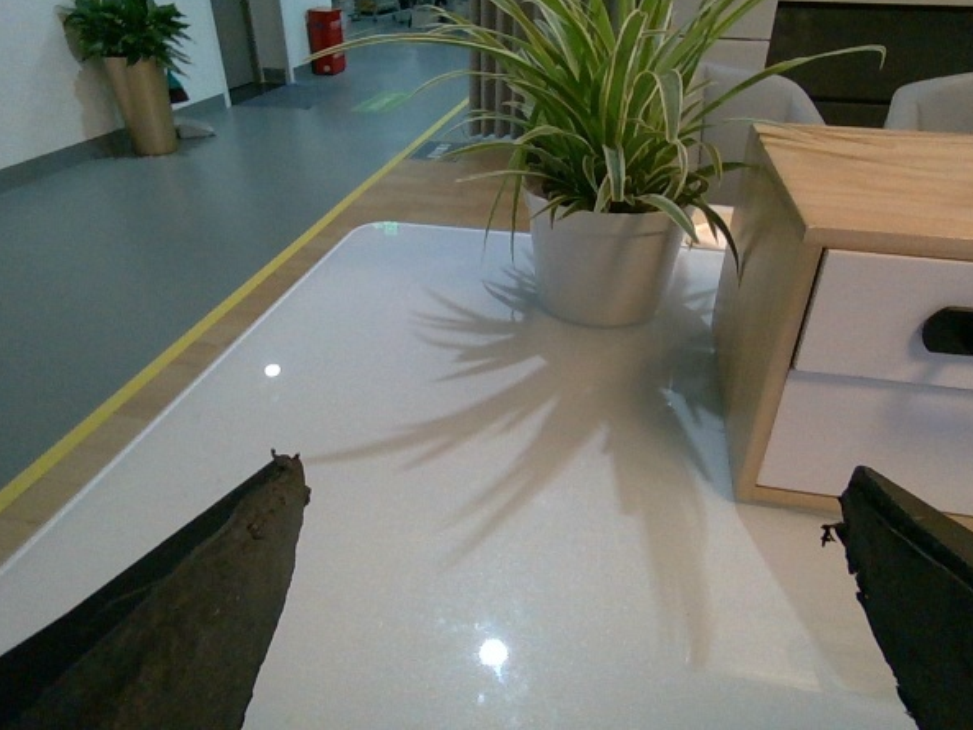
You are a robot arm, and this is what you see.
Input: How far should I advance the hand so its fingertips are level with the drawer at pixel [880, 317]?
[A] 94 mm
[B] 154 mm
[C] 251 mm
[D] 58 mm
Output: C
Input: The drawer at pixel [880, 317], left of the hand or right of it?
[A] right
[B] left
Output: A
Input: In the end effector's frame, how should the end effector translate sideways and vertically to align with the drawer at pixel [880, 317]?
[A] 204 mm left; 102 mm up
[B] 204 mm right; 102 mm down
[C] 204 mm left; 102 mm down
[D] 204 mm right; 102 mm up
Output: B
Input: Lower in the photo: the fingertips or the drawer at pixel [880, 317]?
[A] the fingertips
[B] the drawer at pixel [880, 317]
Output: A
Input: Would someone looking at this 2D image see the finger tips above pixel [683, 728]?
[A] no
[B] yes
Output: B
